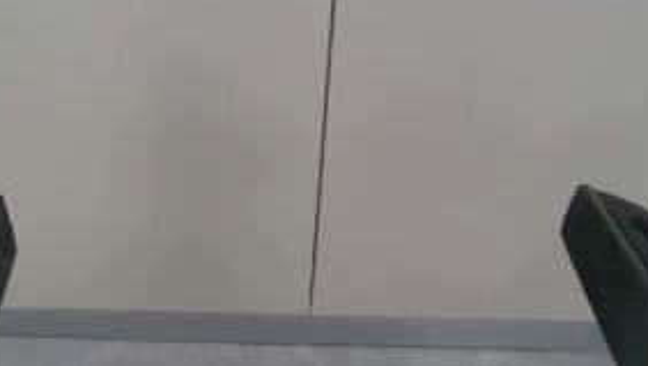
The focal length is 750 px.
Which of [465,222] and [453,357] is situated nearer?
[465,222]

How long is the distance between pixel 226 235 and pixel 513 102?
319 mm

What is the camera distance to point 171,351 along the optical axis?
986 millimetres

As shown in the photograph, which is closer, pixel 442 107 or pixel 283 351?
pixel 442 107

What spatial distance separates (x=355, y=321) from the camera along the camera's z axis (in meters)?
0.981

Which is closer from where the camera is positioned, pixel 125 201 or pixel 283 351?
pixel 125 201

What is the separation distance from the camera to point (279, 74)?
69.2 centimetres

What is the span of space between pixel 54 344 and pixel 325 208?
457 mm

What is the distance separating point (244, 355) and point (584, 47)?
1.845ft

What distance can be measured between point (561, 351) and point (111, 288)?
23.50 inches

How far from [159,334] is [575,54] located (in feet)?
2.012

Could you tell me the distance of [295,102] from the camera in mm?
712

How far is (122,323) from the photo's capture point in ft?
3.181

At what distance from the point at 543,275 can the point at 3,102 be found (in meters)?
0.599

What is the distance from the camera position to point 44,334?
0.978 meters

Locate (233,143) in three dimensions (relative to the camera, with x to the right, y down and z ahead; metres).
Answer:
(-0.092, -0.037, 0.735)

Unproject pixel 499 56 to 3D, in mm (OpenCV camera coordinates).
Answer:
(150, -109, 692)

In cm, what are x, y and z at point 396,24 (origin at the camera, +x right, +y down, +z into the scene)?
(5.8, -13.4, 66.8)

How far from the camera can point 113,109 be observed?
703 mm

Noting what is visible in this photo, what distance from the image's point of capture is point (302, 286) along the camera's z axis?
34.12 inches

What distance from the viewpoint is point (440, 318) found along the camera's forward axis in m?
0.908
